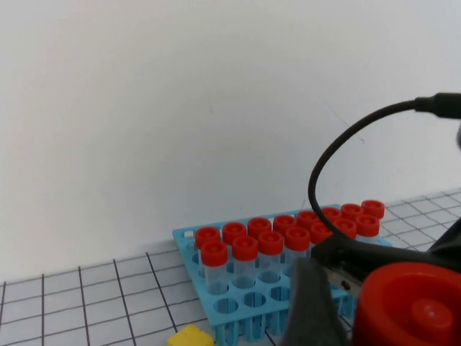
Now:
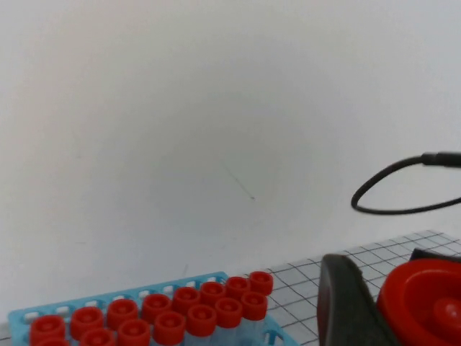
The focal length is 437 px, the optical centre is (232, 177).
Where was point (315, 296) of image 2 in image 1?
[426, 227]
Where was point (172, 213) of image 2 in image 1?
[292, 154]
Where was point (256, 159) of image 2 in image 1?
[367, 102]
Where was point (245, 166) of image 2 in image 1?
[357, 109]
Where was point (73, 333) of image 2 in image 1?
[225, 239]
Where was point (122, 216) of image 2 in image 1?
[251, 156]
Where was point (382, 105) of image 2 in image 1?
out of view
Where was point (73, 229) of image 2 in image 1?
[214, 167]
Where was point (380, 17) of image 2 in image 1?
out of view
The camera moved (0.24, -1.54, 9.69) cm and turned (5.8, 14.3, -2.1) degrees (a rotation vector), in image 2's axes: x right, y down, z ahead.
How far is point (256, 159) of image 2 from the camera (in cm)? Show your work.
Match in image 1: (367, 102)
Lens distortion: small
Without the rotation = (367, 102) rotated by (-5.8, -14.3, 2.1) degrees = (255, 152)
Disparity in y = 152 - 159 = -7 px, too small to triangulate
Depth ≈ 63.5 cm
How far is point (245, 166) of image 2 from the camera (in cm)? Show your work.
Match in image 1: (357, 109)
Lens distortion: small
Without the rotation = (357, 109) rotated by (-5.8, -14.3, 2.1) degrees = (245, 158)
Disparity in y = 158 - 166 = -8 px, too small to triangulate
Depth ≈ 62.9 cm
